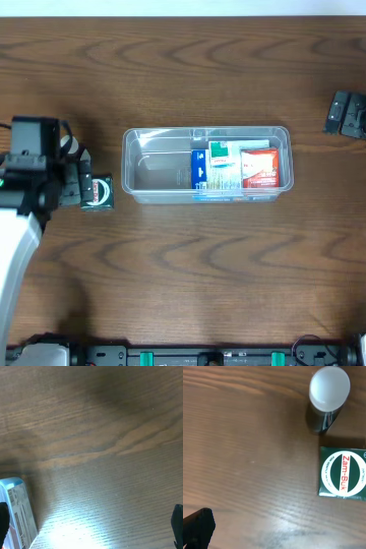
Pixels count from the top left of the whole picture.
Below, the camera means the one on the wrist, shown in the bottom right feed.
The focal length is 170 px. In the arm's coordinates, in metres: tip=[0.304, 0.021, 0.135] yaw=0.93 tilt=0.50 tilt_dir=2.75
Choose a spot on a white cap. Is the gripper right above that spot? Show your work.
White cap: pixel (328, 389)
Where the gripper would land: (300, 484)
Error right in the image ≈ 0.027 m
Error up in the image ≈ 0.086 m
Image right, in the arm's axes = (cos(yaw), sin(yaw)) = (cos(0.93), sin(0.93)) = (0.598, 0.802)
Image up, in the arm's axes = (-sin(yaw), cos(yaw)) = (-0.802, 0.598)
Move = error right × image right + error up × image up = 0.027 × (0.598, 0.802) + 0.086 × (-0.802, 0.598) = (-0.053, 0.073) m
New position = tip + move = (0.304, 0.021) + (-0.053, 0.073) = (0.251, 0.094) m
Length of the move = √((-0.053)² + 0.073²) = 0.090 m
Lined up (within 0.02 m)? 0.090 ≥ 0.02, so no
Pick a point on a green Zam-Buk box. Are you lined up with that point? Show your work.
Green Zam-Buk box: pixel (344, 473)
Where the gripper would land: (300, 484)
Error right in the image ≈ 0.055 m
Error up in the image ≈ 0.018 m
Image right, in the arm's axes = (cos(yaw), sin(yaw)) = (cos(0.93), sin(0.93)) = (0.598, 0.802)
Image up, in the arm's axes = (-sin(yaw), cos(yaw)) = (-0.802, 0.598)
Move = error right × image right + error up × image up = 0.055 × (0.598, 0.802) + 0.018 × (-0.802, 0.598) = (0.018, 0.055) m
New position = tip + move = (0.304, 0.021) + (0.018, 0.055) = (0.322, 0.076) m
Length of the move = √(0.018² + 0.055²) = 0.058 m
Lined up (within 0.02 m)? 0.058 ≥ 0.02, so no
